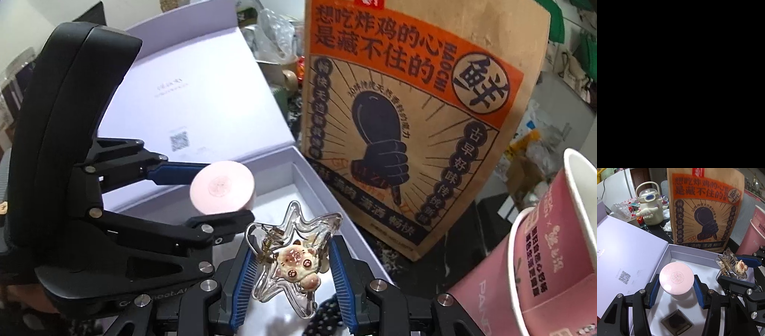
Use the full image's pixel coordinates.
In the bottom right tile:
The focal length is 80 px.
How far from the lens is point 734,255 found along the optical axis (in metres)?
0.097

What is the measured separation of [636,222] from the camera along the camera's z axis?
0.183 meters

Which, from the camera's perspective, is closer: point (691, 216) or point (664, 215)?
point (691, 216)

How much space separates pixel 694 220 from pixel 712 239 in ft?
0.228

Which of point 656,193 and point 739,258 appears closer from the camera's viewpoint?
point 739,258

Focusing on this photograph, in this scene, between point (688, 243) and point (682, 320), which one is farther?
point (688, 243)

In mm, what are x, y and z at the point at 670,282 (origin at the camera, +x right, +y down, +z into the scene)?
(-13, 40, 98)

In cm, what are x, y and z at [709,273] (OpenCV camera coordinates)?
(7.3, 5.3, 18.9)

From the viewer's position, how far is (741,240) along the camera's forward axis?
55.2 centimetres

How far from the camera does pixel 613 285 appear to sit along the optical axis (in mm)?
89

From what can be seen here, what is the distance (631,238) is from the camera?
0.470 feet

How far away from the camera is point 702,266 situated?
200mm

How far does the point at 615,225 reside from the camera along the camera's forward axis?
5.45 inches

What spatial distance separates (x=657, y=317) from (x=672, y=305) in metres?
0.047

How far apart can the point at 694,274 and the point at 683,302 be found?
2.91 inches

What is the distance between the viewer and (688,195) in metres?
0.103

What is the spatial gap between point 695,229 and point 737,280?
0.124 metres
